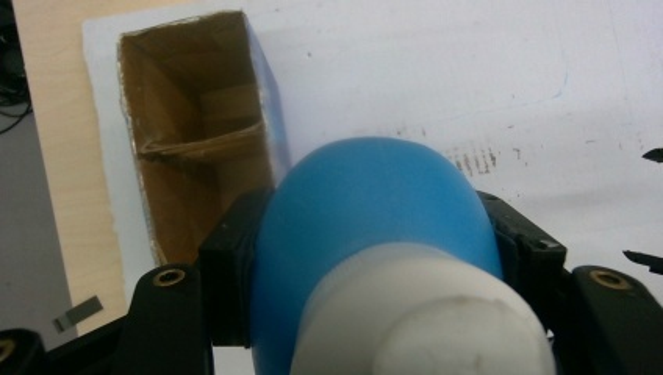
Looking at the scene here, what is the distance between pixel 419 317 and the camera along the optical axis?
5.1 centimetres

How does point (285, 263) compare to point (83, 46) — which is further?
point (83, 46)

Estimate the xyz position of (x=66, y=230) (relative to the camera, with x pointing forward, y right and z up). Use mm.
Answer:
(443, -350, -56)

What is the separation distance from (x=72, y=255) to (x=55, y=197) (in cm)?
8.0

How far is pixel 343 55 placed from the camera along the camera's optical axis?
42.9cm

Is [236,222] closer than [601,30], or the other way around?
[236,222]

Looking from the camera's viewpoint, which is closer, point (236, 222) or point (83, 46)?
point (236, 222)

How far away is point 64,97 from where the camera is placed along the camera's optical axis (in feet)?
1.445

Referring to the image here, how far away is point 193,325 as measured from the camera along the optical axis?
0.060 meters

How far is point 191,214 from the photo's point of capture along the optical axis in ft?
1.080

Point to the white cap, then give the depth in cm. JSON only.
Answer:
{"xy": [422, 313], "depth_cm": 5.1}

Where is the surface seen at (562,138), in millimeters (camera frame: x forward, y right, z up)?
(436, 298, 64)

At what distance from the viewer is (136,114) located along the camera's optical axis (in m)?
0.268

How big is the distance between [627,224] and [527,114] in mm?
194

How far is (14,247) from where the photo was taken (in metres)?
1.115

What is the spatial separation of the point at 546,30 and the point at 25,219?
1.493 metres

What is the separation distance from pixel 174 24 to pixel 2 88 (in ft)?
4.100

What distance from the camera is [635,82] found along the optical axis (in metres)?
0.438
